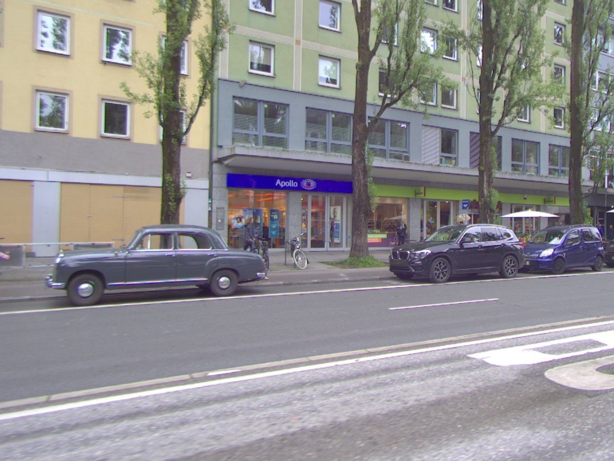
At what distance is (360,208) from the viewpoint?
1790 cm

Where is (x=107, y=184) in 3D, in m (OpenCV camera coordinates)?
(-8.10, -1.83, 19.97)

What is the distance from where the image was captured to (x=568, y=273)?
13.9 meters

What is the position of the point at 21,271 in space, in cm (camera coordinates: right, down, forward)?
(-823, 111, 1457)

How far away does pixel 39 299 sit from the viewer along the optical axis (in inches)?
399

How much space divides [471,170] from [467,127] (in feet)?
11.8

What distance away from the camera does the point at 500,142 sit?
28445 millimetres

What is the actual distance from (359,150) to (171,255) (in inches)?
386

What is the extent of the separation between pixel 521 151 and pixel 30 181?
27199mm

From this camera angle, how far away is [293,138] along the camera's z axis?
22.9 metres

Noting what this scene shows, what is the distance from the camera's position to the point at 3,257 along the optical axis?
12941mm

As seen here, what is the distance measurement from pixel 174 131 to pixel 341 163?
30.5 feet

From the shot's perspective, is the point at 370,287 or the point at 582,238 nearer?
the point at 370,287

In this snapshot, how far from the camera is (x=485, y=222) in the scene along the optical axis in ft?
67.4

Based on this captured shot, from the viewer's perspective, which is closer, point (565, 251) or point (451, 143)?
point (565, 251)

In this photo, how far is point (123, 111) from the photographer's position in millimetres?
20209

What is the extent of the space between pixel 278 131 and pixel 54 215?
9992mm

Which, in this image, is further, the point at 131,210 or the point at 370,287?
the point at 131,210

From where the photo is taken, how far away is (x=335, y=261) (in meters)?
17.6

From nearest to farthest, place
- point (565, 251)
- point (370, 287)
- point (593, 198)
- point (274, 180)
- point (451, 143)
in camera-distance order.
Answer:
point (370, 287) < point (565, 251) < point (274, 180) < point (451, 143) < point (593, 198)

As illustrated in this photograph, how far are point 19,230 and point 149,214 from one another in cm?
451

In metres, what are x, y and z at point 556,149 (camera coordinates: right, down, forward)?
(17.79, -5.51, 30.72)

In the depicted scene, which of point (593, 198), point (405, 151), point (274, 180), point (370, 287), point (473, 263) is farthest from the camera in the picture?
point (593, 198)
